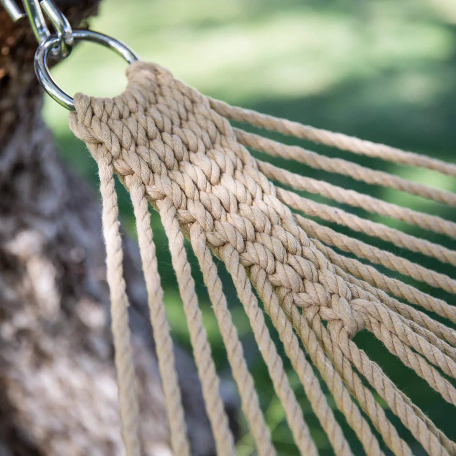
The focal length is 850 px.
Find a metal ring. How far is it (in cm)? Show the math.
Location: (76, 36)
Edge pixels: (37, 77), (119, 41)
Size in pixels = sqrt((119 - 37)^2 + (77 - 41)^2) = 90 px
Physical size: about 5.3 cm
Distance from the camera = focal length * physical size / size in pixels = 850 * 5.3 / 90 = 50.1 cm
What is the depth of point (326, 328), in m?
0.470
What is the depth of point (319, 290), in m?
0.463
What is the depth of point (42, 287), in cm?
65.9
